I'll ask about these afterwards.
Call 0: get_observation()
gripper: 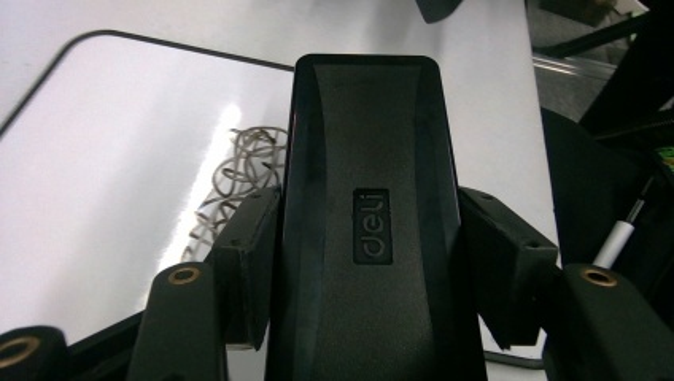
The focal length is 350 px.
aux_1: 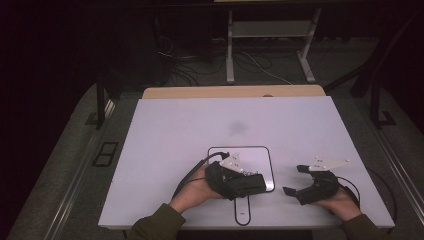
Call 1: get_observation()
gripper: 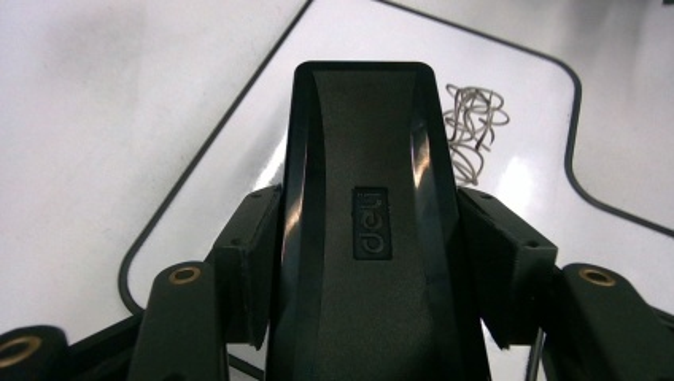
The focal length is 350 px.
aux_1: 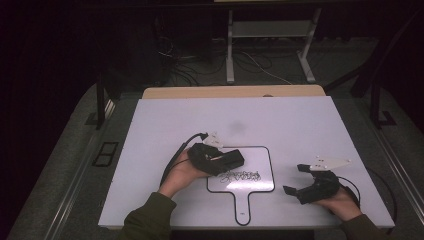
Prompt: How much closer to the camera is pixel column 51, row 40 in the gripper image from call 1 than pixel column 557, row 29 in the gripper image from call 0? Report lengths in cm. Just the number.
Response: 113.1

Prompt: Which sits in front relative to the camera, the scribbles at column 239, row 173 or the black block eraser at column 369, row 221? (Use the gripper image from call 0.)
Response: black block eraser

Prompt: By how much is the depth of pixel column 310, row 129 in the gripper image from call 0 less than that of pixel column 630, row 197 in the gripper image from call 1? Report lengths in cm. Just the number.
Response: 7.1

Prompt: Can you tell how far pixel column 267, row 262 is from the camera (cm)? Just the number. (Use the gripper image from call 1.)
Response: 7.4

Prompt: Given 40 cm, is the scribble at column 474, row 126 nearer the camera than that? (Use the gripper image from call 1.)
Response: Yes.

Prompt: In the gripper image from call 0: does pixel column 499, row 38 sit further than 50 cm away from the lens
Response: No.

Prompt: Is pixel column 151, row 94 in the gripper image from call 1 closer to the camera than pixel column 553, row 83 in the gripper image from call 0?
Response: Yes.

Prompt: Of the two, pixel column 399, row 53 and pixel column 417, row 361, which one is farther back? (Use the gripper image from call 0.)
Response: pixel column 399, row 53

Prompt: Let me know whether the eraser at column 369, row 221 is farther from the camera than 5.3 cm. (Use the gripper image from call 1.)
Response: Yes.

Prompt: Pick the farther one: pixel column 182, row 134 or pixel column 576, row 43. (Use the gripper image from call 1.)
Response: pixel column 576, row 43

